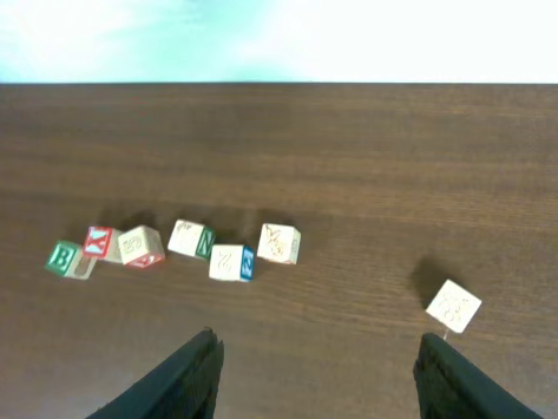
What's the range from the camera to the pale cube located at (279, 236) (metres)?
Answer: 0.346 metres
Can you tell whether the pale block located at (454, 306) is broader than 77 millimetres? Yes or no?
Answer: no
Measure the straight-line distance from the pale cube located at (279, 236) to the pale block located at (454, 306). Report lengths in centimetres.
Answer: 15.8 centimetres
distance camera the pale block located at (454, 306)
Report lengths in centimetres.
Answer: 30.0 centimetres
